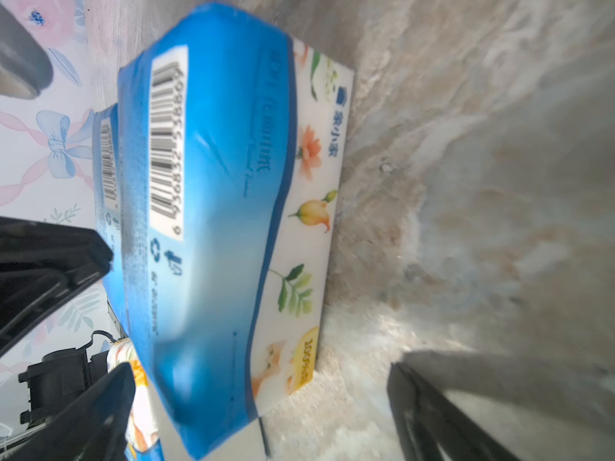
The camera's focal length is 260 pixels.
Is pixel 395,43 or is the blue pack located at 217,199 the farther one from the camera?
pixel 395,43
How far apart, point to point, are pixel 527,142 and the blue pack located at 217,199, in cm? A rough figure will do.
approximately 9 cm
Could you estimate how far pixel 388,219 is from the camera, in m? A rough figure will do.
approximately 0.10 m
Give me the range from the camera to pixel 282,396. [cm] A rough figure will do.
approximately 12 cm
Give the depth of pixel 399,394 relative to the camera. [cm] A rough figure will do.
approximately 9 cm
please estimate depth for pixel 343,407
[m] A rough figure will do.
approximately 0.13 m
